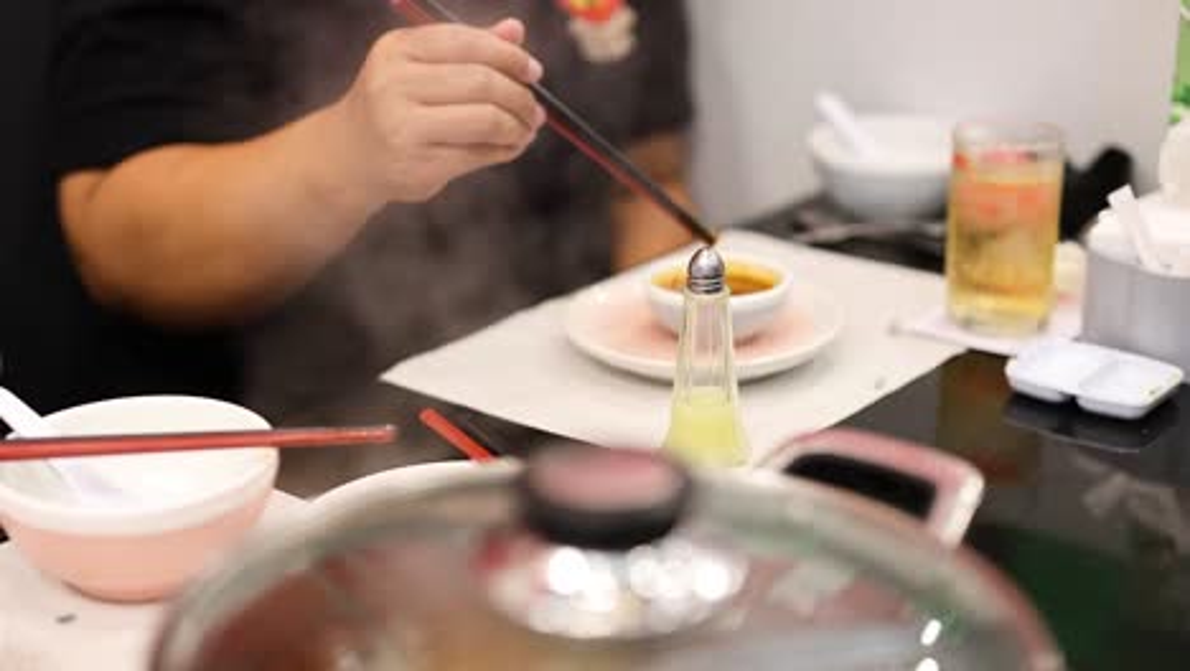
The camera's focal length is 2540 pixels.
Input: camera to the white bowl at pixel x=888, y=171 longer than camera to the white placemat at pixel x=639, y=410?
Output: yes
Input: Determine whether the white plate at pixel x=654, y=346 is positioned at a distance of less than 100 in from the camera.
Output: yes
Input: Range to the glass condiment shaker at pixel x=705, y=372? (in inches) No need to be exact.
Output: Roughly 55 in from the viewpoint.
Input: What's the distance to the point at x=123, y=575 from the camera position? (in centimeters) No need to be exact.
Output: Somewhere near 122 cm.
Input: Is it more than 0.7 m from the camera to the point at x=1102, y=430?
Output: yes
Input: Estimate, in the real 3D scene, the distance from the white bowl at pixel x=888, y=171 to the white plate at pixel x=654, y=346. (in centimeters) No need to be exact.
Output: I get 32 cm.
